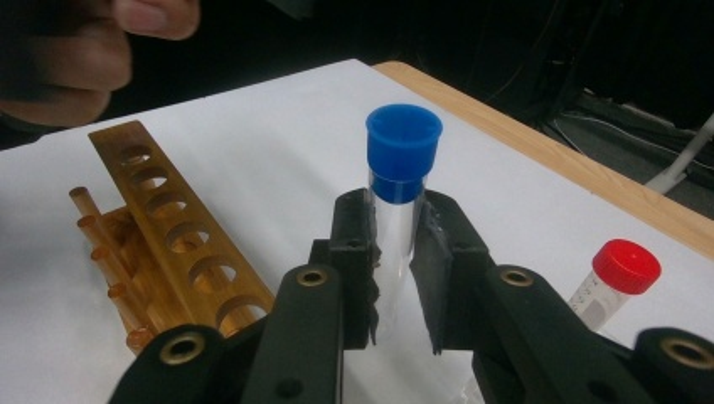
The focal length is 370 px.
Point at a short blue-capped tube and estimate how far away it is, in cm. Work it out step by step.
Location: (404, 127)
Opposite edges: (404, 105), (404, 202)
Size in pixels = 202 - 105 = 97 px
Actual size ≈ 1.9 cm
Depth = focal length · actual size / size in pixels = 370 · 1.9 / 97 = 7.2 cm
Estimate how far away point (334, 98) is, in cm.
49.5
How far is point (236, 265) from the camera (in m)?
0.181
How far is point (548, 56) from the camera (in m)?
1.433
